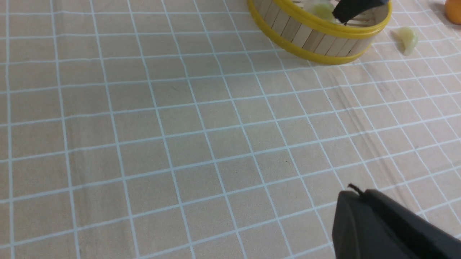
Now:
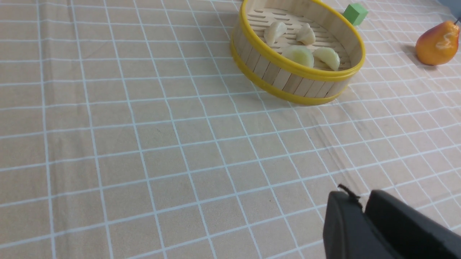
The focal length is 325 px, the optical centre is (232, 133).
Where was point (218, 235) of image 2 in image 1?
[234, 193]
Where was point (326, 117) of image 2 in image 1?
[347, 78]
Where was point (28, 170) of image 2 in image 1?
[44, 124]
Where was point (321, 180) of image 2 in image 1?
[339, 142]
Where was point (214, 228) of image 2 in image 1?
[231, 186]
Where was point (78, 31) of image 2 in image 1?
out of view
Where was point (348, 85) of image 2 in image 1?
[372, 45]
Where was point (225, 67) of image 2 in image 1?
[242, 23]
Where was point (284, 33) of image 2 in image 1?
out of view
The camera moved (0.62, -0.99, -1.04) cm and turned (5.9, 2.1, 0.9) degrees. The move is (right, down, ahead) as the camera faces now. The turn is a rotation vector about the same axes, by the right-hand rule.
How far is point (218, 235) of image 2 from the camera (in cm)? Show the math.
In image 1: (234, 193)
Lens distortion: small
With the camera's turn undone = (234, 193) rotated by (-5.9, -2.1, -0.9) degrees = (223, 228)
Parallax in y = 228 − 235 = -7 px, too small to triangulate
Depth ≈ 35.7 cm
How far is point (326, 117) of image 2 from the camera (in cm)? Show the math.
In image 1: (347, 78)
Lens distortion: small
With the camera's turn undone = (347, 78) rotated by (-5.9, -2.1, -0.9) degrees = (332, 111)
Parallax in x = 332 − 326 = 6 px, too small to triangulate
Depth ≈ 54.8 cm
